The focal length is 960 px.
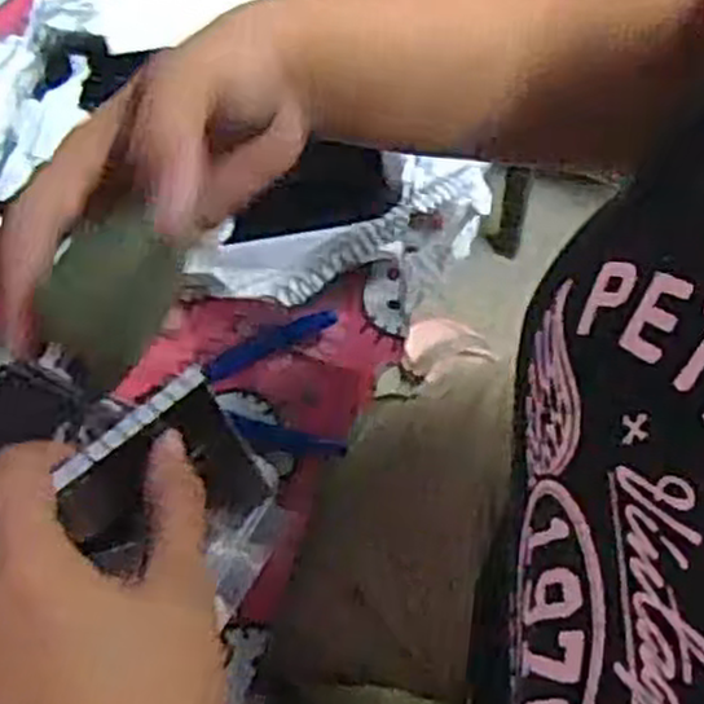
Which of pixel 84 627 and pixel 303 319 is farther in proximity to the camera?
pixel 303 319

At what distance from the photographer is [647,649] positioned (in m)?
0.232

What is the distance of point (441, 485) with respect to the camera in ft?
1.945

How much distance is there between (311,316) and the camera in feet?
1.892

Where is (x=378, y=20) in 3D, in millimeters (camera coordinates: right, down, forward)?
(10, -131, 364)

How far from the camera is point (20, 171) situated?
580mm

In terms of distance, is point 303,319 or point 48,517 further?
point 303,319

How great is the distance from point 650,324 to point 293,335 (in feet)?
1.098

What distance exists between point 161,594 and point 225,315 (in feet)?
0.955

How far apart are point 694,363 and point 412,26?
0.621ft

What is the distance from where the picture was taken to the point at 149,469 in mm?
334

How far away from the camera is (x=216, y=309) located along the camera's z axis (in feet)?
1.903

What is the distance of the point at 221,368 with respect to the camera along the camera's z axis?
1.826 feet

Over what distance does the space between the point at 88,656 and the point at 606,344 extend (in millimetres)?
171

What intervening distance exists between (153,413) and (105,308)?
0.044 meters

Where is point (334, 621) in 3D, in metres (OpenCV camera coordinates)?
(-0.010, 0.154, 0.586)

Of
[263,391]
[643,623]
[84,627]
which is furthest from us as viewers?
[263,391]

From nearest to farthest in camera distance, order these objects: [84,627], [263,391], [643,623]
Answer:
[643,623]
[84,627]
[263,391]

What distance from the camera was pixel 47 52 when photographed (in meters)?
0.611

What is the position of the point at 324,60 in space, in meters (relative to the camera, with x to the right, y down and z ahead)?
(-0.011, -0.112, 0.357)

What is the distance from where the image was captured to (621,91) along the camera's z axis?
0.373 m

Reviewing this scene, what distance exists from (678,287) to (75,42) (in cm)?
47.9

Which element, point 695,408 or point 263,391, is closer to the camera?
point 695,408
